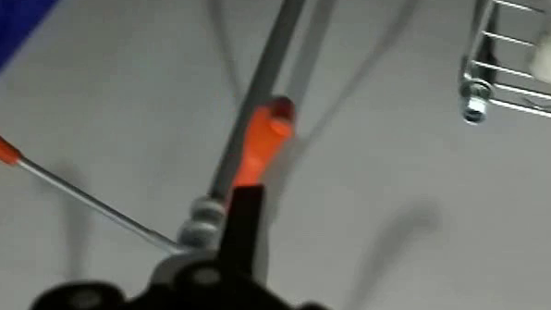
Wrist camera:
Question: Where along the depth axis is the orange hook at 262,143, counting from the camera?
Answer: 44.1 cm

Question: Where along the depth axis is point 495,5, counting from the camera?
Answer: 49.6 cm

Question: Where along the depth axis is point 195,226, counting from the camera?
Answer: 70.1 cm

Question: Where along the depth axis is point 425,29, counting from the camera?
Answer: 109.6 cm

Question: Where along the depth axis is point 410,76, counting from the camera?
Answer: 103.0 cm

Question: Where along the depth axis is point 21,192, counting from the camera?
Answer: 97.3 cm

